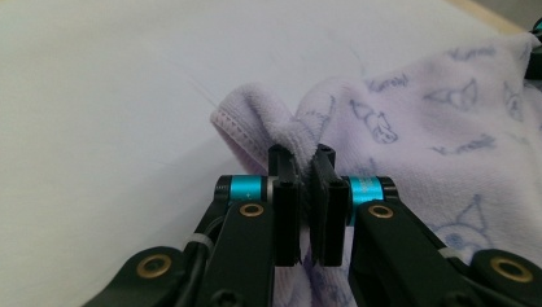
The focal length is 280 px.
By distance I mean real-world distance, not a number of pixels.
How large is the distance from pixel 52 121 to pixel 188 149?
7.3cm

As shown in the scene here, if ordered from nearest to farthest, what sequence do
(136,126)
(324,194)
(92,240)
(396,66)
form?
(324,194), (92,240), (136,126), (396,66)

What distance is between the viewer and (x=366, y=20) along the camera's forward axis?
26.9 centimetres

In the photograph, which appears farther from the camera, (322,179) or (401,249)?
(322,179)

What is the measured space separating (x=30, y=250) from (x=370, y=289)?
0.133 metres

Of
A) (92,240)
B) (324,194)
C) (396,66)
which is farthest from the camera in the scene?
(396,66)

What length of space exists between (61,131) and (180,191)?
0.236ft

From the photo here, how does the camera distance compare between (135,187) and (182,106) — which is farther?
(182,106)

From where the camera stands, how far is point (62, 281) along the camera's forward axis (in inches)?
4.43

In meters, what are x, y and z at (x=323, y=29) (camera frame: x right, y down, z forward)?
(0.046, -0.109, 0.246)

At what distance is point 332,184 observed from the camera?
0.080 meters

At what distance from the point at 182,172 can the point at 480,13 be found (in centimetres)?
39.4

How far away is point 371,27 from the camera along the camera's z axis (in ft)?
0.862

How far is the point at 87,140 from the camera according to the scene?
0.484 feet

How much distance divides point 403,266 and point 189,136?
0.435 feet

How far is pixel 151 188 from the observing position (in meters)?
0.140

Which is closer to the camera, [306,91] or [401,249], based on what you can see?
[401,249]

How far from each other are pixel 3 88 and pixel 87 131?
5.5cm

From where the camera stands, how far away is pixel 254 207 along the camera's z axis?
7.3cm

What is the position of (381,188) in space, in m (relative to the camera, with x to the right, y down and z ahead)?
(0.033, 0.010, 0.083)

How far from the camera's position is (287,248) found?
0.082 meters

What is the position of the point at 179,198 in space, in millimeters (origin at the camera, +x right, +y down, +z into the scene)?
(-45, 23, 140)

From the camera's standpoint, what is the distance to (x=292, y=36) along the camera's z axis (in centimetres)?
23.1
